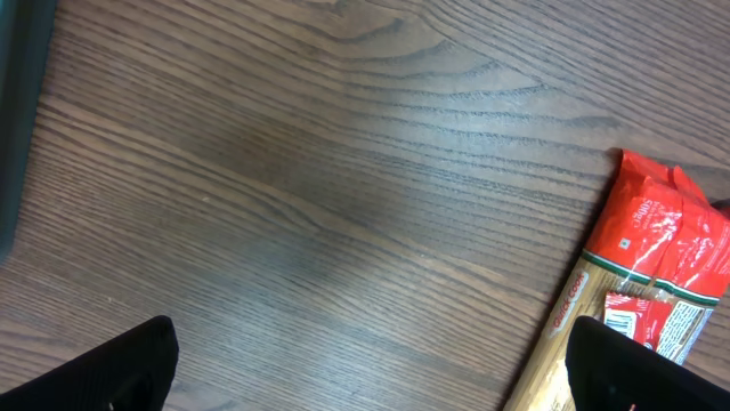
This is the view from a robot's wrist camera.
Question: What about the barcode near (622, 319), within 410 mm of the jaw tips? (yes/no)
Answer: Yes

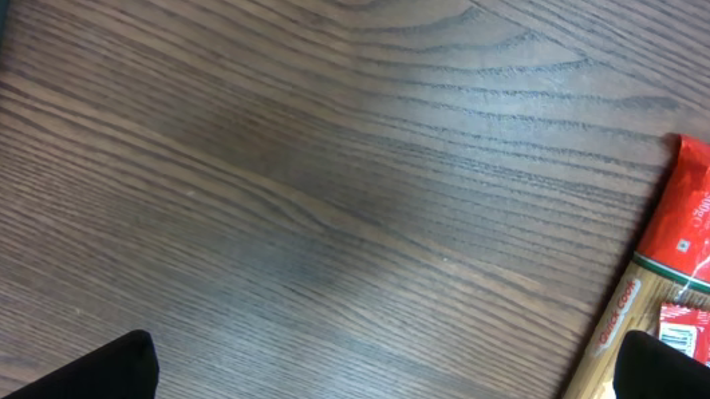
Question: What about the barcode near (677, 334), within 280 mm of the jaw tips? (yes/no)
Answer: Yes

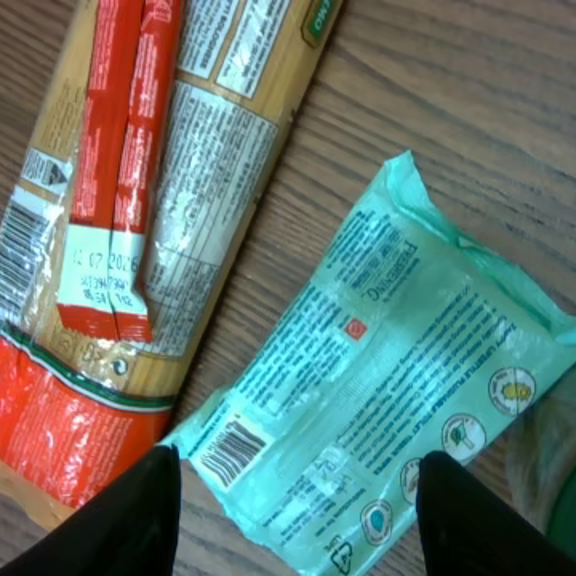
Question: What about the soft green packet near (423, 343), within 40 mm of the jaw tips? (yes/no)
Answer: No

